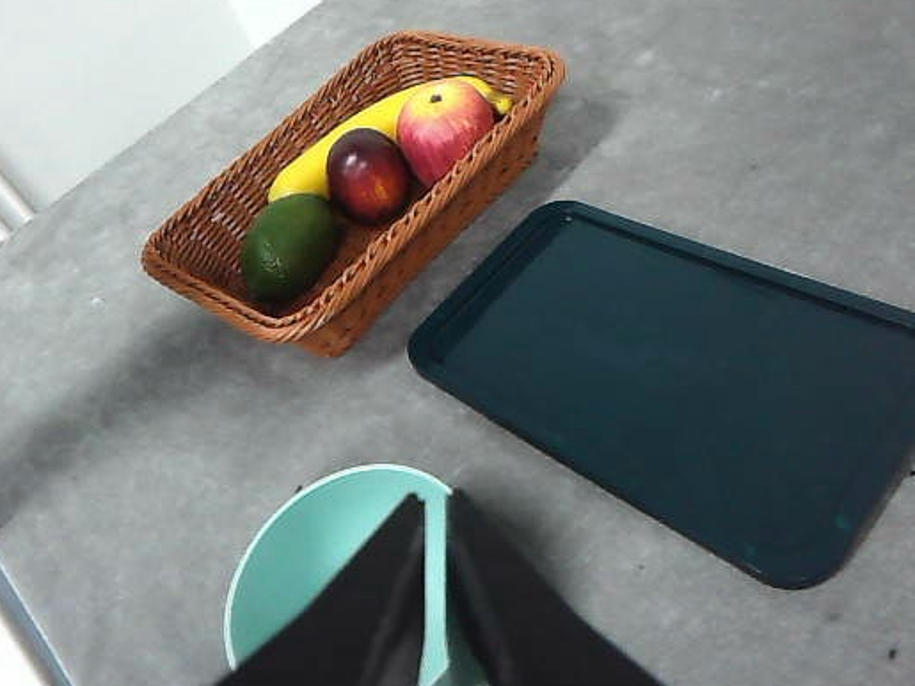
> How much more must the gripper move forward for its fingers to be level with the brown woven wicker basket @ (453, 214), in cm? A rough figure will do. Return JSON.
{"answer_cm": 43}
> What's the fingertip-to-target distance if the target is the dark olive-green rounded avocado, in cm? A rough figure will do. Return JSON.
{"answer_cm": 43}
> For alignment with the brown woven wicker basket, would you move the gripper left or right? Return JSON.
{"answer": "right"}
